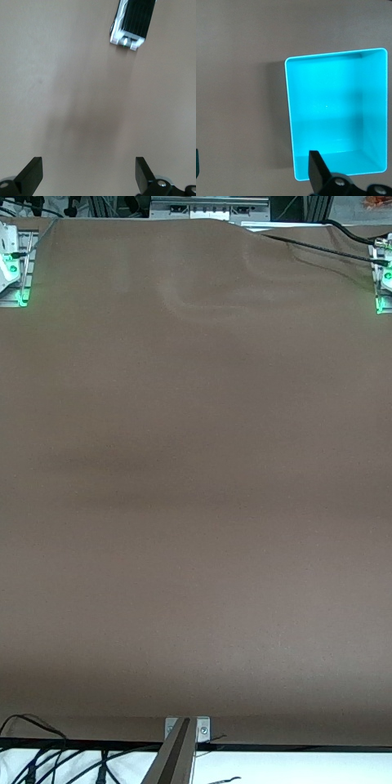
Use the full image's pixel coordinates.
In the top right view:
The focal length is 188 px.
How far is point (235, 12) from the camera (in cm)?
50.7
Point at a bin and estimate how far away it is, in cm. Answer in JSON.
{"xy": [336, 114], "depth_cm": 54.7}
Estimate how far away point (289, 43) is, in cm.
51.9
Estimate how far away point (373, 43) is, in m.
0.520
